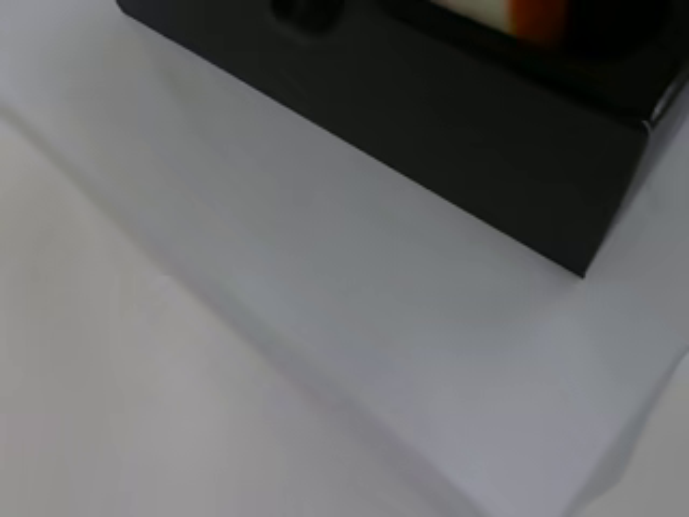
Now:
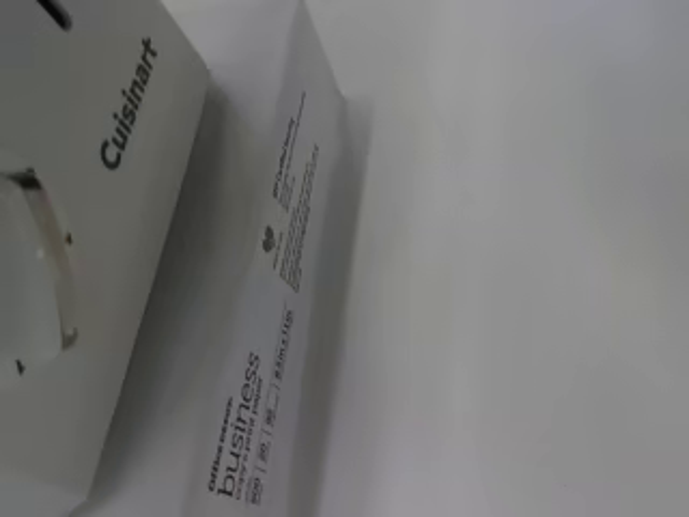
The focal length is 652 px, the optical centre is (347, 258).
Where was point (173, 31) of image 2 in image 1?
out of view
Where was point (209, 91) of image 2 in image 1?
out of view
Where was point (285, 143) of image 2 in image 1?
out of view
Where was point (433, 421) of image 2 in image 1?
out of view
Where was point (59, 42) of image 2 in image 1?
out of view
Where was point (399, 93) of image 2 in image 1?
out of view
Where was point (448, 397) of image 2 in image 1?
out of view
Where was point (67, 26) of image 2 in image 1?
out of view
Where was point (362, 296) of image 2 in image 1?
out of view
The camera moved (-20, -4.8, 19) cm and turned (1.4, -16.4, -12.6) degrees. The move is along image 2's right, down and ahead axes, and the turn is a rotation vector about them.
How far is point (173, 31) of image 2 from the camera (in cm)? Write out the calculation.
Match in image 1: out of view, so can't triangulate
Depth ≈ 20.7 cm
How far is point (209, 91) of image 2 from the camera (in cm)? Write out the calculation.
Match in image 1: out of view, so can't triangulate
Depth ≈ 23.2 cm
